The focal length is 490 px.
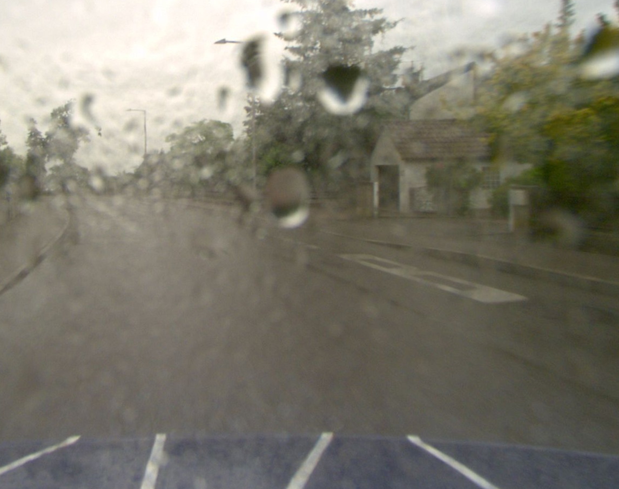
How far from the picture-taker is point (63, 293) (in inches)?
283

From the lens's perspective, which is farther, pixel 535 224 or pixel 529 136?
pixel 535 224

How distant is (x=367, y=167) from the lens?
3146 centimetres

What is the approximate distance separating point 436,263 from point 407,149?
13.7 m

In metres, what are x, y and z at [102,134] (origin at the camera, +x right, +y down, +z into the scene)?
(-30.70, -16.21, 67.06)

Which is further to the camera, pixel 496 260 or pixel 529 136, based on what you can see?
pixel 529 136

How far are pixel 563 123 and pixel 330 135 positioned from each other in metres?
14.6

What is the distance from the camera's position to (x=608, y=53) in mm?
10858

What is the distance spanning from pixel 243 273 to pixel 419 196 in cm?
1510

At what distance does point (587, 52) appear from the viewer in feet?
38.8

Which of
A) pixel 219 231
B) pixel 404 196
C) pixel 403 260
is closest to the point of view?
pixel 403 260

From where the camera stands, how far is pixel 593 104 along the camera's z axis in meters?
10.8

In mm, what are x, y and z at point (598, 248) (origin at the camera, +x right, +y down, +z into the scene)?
(4915, -34, 11009)

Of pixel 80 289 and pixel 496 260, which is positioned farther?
pixel 496 260

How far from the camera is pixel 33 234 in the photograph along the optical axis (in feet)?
47.4

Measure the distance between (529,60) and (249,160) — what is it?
2002 centimetres

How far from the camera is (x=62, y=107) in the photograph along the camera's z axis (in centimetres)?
6008

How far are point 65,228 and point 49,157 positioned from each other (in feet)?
175

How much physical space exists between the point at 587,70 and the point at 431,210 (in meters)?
13.2

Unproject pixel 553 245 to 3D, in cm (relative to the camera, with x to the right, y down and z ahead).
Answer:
(456, -7, 1189)

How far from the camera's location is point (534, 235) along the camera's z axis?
40.4 feet

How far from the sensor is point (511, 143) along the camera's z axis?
38.5 ft

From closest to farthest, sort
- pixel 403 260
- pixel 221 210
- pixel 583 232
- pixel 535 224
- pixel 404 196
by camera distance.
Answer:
pixel 403 260, pixel 583 232, pixel 535 224, pixel 404 196, pixel 221 210
